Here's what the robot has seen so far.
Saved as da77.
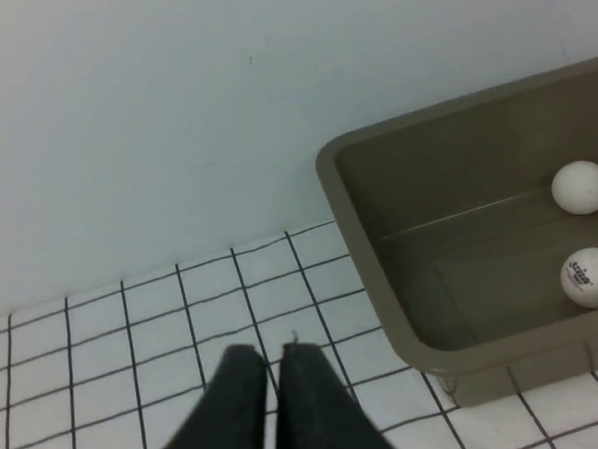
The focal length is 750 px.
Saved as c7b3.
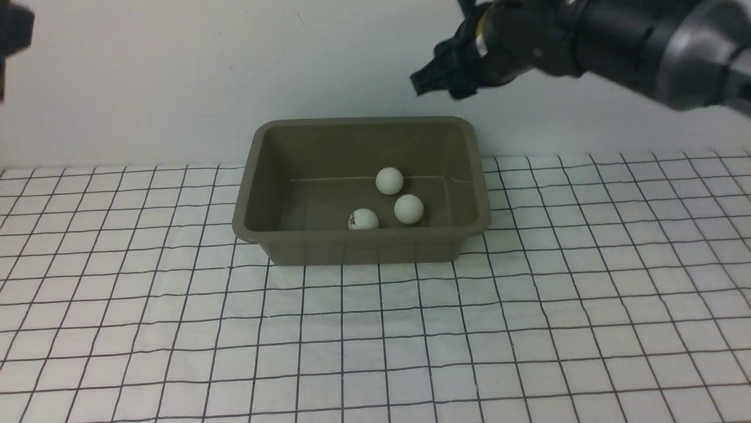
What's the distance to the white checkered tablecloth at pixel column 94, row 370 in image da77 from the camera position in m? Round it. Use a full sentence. As far as I can tell, the white checkered tablecloth at pixel column 94, row 370 in image da77 is 0.55 meters from the camera.
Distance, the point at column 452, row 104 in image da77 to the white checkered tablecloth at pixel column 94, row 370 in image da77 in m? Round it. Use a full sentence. A string stretched from the point at column 452, row 104 in image da77 to the white checkered tablecloth at pixel column 94, row 370 in image da77 would measure 0.33 meters.
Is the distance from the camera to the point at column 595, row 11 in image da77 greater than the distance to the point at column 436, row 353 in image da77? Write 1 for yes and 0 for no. 1
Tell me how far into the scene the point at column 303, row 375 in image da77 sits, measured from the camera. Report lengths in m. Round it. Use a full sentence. The picture puts the point at column 303, row 375 in image da77 at a depth of 0.10 meters.
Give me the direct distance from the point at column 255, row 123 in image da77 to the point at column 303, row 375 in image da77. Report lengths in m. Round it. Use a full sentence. The point at column 303, row 375 in image da77 lies at a distance from the point at column 255, row 123 in image da77 of about 0.46 meters.
